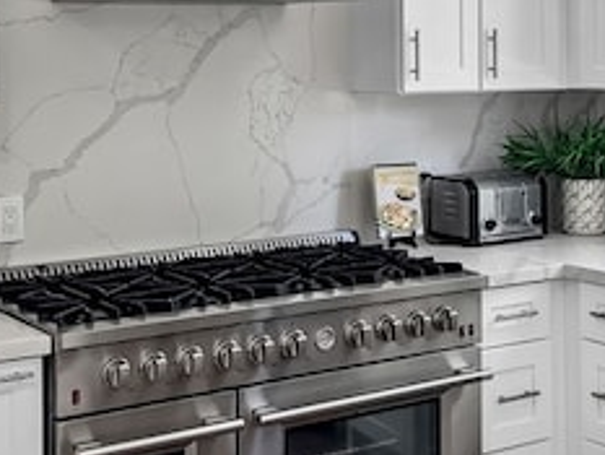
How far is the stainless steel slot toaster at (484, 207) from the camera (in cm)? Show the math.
Edges: (421, 212), (545, 204)
Real size ~ 40.6 cm
Apparent size = sqrt((545 - 421)**2 + (212 - 204)**2) = 124 px
Focal length ~ 1280 px
Distance from the camera = focal length * real size / apparent size = 1280 * 40.6 / 124 = 419.1 cm
